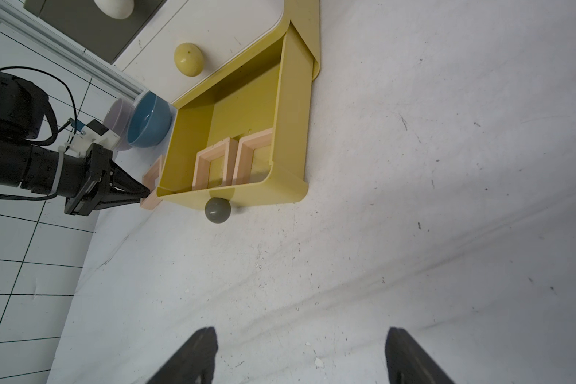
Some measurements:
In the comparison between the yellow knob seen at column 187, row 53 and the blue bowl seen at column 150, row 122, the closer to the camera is the yellow knob.
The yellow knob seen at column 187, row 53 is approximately 28 mm in width.
